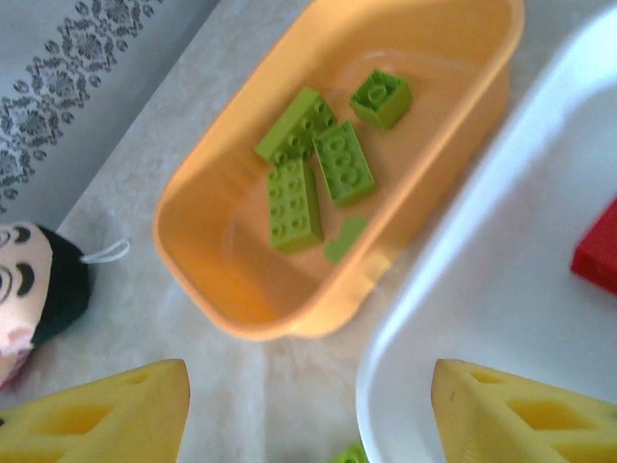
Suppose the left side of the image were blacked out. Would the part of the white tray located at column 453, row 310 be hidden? No
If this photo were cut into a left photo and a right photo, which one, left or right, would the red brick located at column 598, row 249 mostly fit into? Right
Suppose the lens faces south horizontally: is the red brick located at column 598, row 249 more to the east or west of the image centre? West
